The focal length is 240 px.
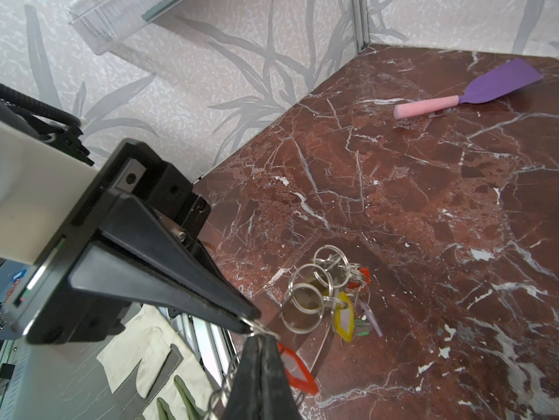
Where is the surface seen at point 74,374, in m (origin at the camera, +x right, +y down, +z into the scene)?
(-0.404, 0.302, 0.424)

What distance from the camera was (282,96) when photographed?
759 mm

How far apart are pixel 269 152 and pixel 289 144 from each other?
5.3 cm

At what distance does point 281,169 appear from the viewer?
0.554 meters

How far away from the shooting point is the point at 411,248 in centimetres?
35.2

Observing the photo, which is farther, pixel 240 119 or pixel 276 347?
pixel 240 119

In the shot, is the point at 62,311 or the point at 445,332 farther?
the point at 445,332

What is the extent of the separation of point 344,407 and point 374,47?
815 mm

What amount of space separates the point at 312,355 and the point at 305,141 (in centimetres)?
42.8

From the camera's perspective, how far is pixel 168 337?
0.386 metres

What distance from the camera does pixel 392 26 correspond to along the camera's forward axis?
686 mm

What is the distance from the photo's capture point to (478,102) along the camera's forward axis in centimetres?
44.8

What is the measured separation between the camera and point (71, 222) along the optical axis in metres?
0.105

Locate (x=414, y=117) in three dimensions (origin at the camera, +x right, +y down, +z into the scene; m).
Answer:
(0.263, -0.171, 0.496)

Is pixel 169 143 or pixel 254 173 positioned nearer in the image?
pixel 254 173

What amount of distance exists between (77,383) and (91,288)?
51.8 cm

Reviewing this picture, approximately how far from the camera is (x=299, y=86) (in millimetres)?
768
